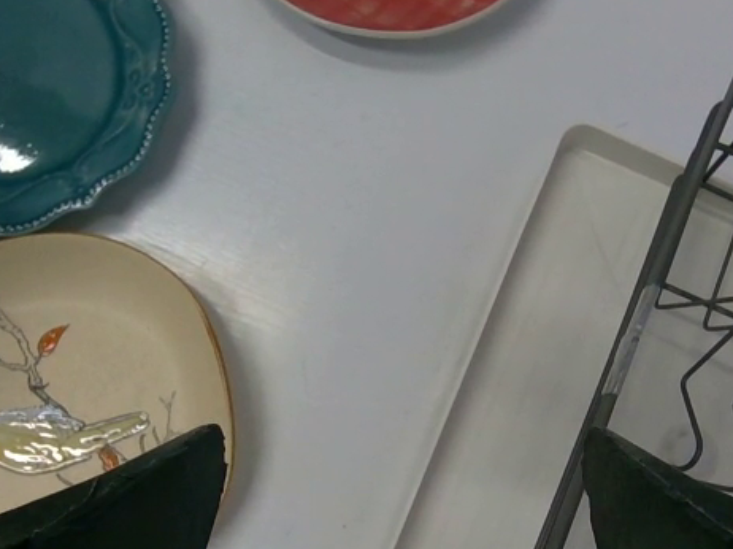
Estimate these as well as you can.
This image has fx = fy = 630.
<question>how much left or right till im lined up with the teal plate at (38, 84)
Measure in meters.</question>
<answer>left: 0.22 meters</answer>
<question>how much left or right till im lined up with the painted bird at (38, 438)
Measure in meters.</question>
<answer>left: 0.21 meters</answer>
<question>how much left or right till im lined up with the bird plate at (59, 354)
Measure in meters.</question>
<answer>left: 0.20 meters</answer>
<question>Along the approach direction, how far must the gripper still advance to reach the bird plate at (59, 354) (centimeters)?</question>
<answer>15 centimeters</answer>
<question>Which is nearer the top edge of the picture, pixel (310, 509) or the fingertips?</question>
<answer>the fingertips</answer>
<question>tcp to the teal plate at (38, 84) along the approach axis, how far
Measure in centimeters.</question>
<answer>27 centimeters</answer>
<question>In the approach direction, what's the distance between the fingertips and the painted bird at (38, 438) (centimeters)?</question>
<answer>11 centimeters</answer>
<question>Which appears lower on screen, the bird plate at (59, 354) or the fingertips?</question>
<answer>the fingertips</answer>
